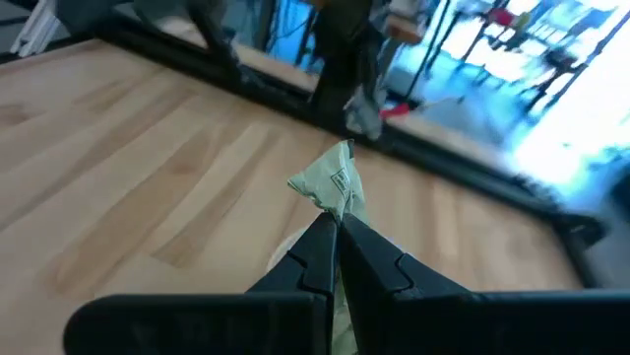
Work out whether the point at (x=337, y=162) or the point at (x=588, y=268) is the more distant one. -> The point at (x=588, y=268)
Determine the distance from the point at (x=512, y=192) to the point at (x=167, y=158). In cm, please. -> 46.1 centimeters
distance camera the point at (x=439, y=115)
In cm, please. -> 286.9 centimeters
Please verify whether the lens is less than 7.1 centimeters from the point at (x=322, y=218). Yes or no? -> No
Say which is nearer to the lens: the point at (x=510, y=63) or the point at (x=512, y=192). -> The point at (x=512, y=192)
